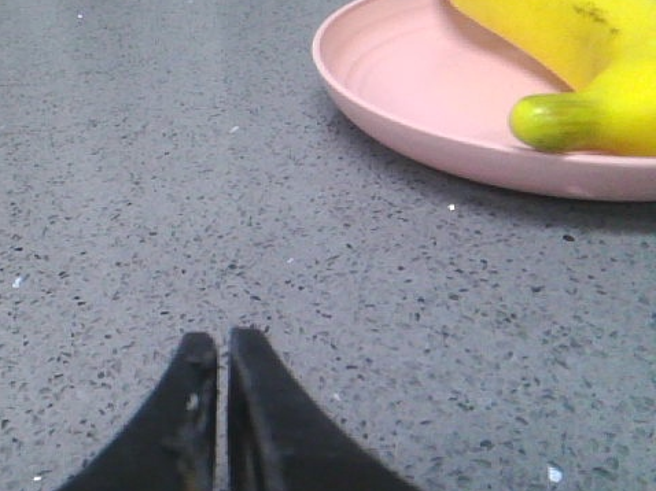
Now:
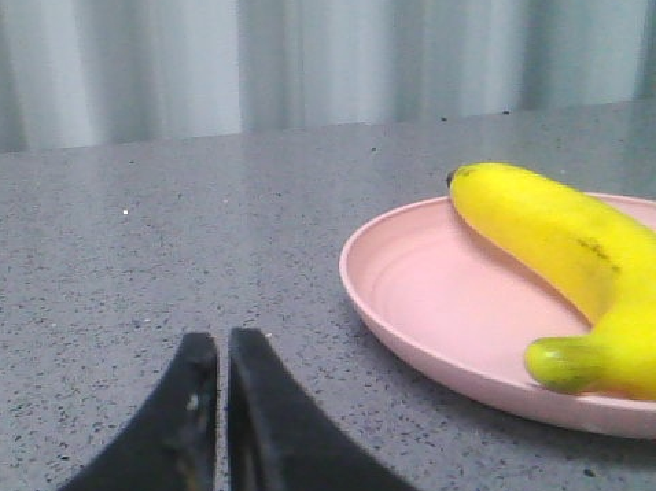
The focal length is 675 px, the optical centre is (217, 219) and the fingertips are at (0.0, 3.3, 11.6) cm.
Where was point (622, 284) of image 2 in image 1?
[620, 45]
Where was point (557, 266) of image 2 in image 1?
[550, 41]
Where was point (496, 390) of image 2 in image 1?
[475, 158]
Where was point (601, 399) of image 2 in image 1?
[591, 157]
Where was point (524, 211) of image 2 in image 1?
out of view
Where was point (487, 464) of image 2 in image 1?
[462, 234]
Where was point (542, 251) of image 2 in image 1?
[534, 25]
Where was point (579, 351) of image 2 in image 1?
[571, 106]
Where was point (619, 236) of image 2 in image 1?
out of view
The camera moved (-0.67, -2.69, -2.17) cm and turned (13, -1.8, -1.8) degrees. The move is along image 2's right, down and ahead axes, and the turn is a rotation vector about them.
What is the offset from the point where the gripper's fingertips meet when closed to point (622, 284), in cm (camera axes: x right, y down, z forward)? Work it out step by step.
Match in image 1: (620, 45)
Lens distortion: small
With the camera's turn undone = (620, 45) rotated by (-13, 1.8, 1.8) degrees = (640, 213)
Shift in y = 213 - 284 = -71 px
Pixels from centre = 213 - 219 = -6 px
Depth = (focal length * move down - pixels from centre * move ahead) / shift = (675 * (-2.69) - (-6) * (-2.17)) / (-71) = (-1815.75 - 13.02) / (-71) = -1828.77 / (-71) = 25.8 cm
Right of the camera ≈ 15.3 cm
Down from the camera ≈ 2.4 cm
Offset = (right, down, depth) - fingertips = (15.3, 2.4, 25.8) - (0.0, 3.3, 11.6) = (15.3, -0.9, 14.2) cm
Would closing now pinch that exact spot? no
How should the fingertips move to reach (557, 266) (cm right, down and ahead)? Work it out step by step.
Match in image 1: (550, 41)
Lens distortion: small
With the camera's turn undone = (550, 41) rotated by (-13, 1.8, 1.8) degrees = (569, 207)
Shift in y = 207 - 266 = -59 px
Pixels from centre = 207 - 219 = -12 px
Depth = (focal length * move down - pixels from centre * move ahead) / shift = (675 * (-2.69) - (-12) * (-2.17)) / (-59) = (-1815.75 - 26.04) / (-59) = -1841.79 / (-59) = 31.2 cm
Right of the camera ≈ 15.5 cm
Down from the camera ≈ 2.2 cm
Offset = (right, down, depth) - fingertips = (15.5, 2.2, 31.2) - (0.0, 3.3, 11.6) = (15.5, -1.1, 19.6) cm
Would closing now pinch that exact spot? no
